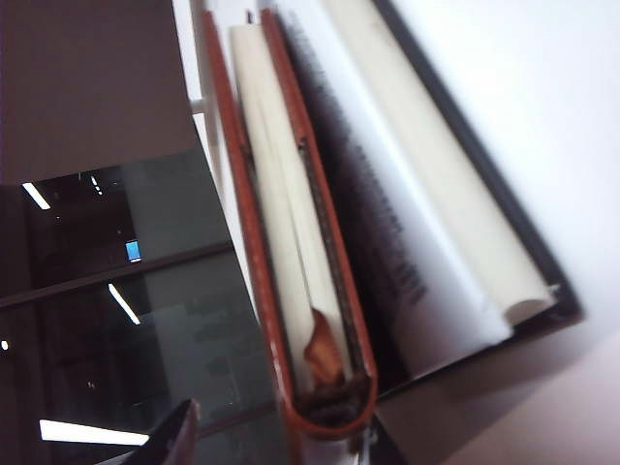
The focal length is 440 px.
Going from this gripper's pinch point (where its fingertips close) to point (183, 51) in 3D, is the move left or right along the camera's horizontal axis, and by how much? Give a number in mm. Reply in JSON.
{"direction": "left", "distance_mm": 175}

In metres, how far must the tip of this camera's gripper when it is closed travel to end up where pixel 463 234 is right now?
0.06

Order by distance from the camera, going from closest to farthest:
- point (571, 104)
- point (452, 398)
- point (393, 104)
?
point (571, 104) < point (393, 104) < point (452, 398)

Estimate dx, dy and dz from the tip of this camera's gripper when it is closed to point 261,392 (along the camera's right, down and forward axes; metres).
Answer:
(-0.303, 0.889, 2.432)

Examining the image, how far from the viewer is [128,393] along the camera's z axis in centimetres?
253.9

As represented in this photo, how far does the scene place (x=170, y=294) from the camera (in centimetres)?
276.2

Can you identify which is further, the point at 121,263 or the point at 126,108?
the point at 121,263

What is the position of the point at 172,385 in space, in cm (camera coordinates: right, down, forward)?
(-82.2, 88.8, 255.0)

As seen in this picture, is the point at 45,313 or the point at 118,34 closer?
the point at 118,34

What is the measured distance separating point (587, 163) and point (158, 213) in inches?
123.30

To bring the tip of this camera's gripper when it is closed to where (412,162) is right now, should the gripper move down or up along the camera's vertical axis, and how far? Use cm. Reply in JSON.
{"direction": "up", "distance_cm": 5.4}

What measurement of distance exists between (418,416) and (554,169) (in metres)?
0.14

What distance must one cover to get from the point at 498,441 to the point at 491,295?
7.4 centimetres

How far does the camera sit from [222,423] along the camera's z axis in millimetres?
2465

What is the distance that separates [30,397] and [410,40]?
3.09 m

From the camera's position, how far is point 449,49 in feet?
0.37

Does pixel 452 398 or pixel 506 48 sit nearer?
pixel 506 48

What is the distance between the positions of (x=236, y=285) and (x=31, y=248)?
1441 mm

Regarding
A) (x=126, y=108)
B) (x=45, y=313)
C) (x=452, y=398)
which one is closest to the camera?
(x=452, y=398)

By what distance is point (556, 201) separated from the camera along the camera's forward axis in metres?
0.09

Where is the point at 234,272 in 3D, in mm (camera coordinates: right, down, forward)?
(-518, 267, 2826)

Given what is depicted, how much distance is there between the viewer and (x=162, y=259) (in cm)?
286.5

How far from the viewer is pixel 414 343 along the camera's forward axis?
12.5cm

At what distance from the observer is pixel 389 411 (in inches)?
9.20

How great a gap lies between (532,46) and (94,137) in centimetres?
71.6

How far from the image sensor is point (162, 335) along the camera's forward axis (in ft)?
8.74

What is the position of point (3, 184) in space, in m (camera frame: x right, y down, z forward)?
(-0.497, -0.074, 0.703)
